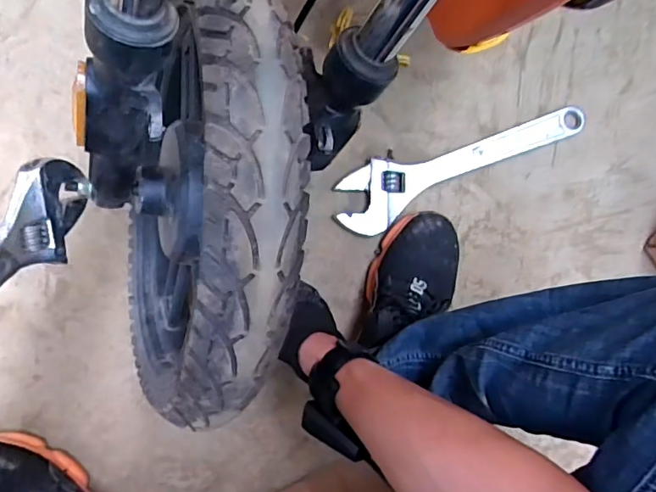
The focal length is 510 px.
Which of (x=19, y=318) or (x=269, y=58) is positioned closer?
(x=269, y=58)

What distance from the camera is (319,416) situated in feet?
1.515

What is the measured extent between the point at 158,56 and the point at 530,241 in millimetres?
566

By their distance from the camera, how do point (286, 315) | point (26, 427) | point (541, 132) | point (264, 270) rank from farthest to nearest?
point (541, 132) > point (26, 427) > point (286, 315) > point (264, 270)

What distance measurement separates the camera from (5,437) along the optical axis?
0.589 meters

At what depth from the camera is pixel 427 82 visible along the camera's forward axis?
2.221ft

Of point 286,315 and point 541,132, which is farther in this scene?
point 541,132

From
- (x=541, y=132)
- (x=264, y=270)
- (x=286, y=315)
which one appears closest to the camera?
(x=264, y=270)

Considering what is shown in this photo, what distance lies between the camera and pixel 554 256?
2.279 ft

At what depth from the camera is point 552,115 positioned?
0.690 meters

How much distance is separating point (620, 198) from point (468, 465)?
0.539 metres

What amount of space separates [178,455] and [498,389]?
1.334 ft

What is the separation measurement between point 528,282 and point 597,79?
0.298m

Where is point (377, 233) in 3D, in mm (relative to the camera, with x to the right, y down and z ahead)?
(63, -16, 647)

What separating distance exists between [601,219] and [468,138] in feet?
0.727

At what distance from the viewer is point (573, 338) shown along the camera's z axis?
37.0 centimetres

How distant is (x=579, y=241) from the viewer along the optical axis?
27.48 inches

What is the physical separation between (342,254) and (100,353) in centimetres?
32.3

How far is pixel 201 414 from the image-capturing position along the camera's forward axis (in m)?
0.344

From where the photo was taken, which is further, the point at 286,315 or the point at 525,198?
the point at 525,198

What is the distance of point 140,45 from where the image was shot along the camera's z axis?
0.825 ft

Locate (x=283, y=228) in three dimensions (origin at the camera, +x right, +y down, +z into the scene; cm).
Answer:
(-2.5, -1.0, 28.0)

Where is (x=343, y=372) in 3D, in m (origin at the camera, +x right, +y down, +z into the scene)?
(0.013, 0.106, 0.424)
